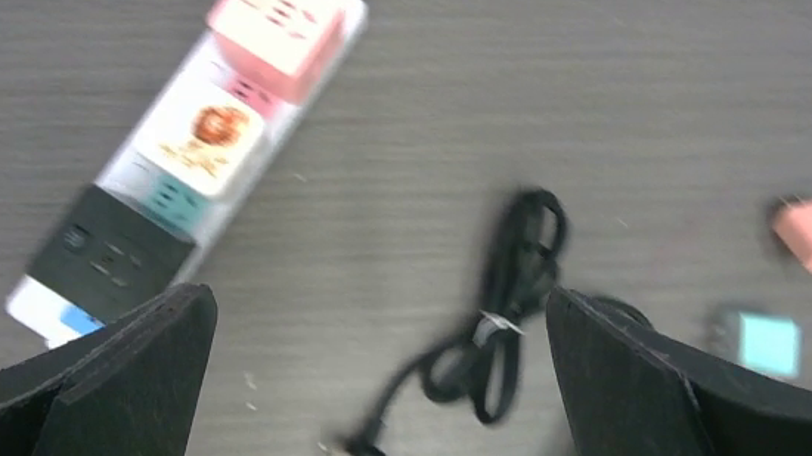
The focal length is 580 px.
(1) Suppose a light puff of air blows the orange logo slightly toward the camera's right. Do the orange logo and the white power strip end up closer together or further apart?
Solution: Further apart
(2) If you slide a sheet of paper up over the printed photo from its bottom edge, which of the orange logo or the white power strip gets hidden first?
Solution: The white power strip
(3) If we keep only the pixel columns to the left of the white power strip's center, is the orange logo's center kept?
Solution: No
